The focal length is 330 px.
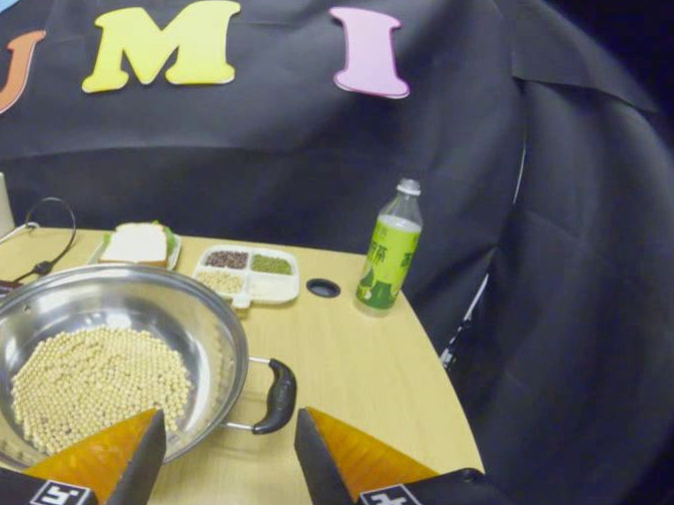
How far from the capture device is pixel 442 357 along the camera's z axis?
973 millimetres

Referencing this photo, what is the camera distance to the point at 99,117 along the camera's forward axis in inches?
20.81

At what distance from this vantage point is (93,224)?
0.622m

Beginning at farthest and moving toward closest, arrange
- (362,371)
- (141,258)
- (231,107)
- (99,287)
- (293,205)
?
(293,205)
(231,107)
(141,258)
(362,371)
(99,287)

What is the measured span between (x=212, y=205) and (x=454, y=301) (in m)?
0.717

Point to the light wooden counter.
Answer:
(378,394)

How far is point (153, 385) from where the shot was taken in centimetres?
22.7

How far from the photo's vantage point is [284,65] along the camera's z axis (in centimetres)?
59.9

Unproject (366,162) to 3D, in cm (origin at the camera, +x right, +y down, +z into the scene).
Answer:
(8.0, -23.3, 71.6)

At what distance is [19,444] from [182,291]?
0.227 meters

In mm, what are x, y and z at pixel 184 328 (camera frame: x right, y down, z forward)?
(-146, 84, 276)

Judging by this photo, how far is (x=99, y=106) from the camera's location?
0.518 m

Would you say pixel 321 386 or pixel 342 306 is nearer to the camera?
pixel 321 386

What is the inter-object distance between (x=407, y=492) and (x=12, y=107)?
1.005 meters

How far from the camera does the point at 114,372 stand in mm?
223

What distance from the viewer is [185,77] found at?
558 millimetres

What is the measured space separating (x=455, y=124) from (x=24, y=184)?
110.1cm

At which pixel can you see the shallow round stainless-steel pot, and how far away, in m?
[99, 363], 0.224 m

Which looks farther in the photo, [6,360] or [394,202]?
[394,202]
